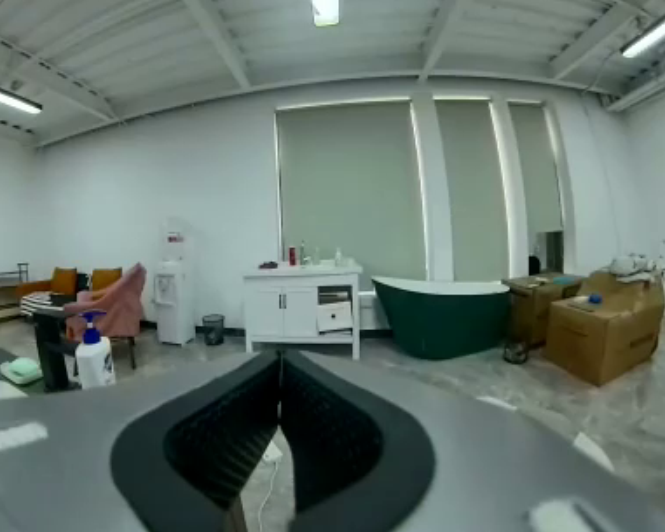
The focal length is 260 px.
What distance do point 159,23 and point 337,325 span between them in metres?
2.867

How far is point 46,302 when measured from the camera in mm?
1986

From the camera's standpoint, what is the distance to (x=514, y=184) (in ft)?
8.422

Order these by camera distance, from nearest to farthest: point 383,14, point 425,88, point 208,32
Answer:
point 208,32 < point 383,14 < point 425,88

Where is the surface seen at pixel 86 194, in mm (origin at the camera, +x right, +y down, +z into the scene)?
(-3218, -855, 2469)

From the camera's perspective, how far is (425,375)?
1900 millimetres

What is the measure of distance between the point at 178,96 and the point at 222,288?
7.222 feet

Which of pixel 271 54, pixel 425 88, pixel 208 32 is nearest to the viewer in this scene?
pixel 208 32

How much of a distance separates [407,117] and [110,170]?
3.667 m

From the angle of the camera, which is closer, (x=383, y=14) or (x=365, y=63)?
(x=383, y=14)

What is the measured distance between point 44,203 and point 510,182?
6.206 m

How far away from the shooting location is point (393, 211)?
2.678 m

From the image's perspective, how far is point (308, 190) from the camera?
2.630m

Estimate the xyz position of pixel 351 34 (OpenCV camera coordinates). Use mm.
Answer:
(257, -2026, 1826)

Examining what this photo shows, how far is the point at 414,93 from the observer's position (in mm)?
2461

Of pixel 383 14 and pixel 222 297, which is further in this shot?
pixel 222 297

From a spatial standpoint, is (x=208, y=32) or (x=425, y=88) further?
(x=425, y=88)

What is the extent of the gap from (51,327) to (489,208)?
3.349 m

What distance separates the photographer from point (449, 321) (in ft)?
6.686

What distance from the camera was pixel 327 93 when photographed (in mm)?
2492

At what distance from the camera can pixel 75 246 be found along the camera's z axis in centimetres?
253.1

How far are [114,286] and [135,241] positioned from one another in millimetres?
1182

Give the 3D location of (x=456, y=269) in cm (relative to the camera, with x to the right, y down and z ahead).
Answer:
(130.4, 5.8, 274.3)
